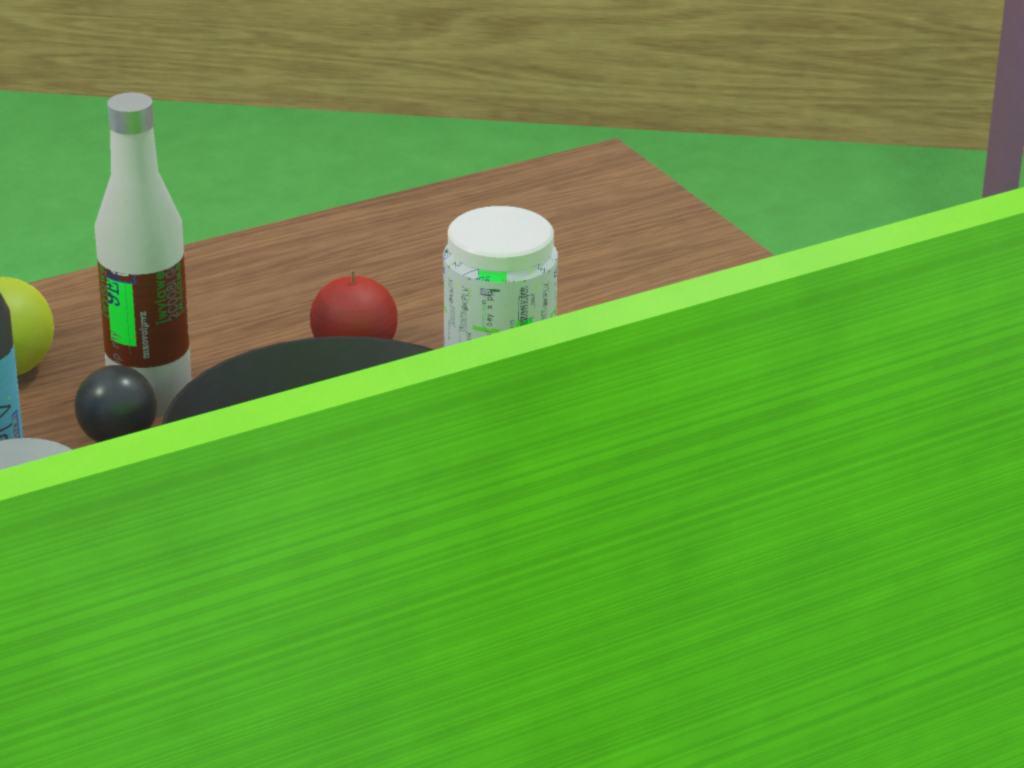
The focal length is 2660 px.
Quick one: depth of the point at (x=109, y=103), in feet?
From the lens, the point at (x=109, y=103) is about 5.9 ft away.
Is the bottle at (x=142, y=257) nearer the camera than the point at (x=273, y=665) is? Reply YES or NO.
NO
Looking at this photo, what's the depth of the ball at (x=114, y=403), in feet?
In this image, the depth of the ball at (x=114, y=403) is roughly 6.0 ft.
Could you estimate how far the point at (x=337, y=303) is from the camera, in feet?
The distance between the lens and the point at (x=337, y=303) is 6.3 ft.
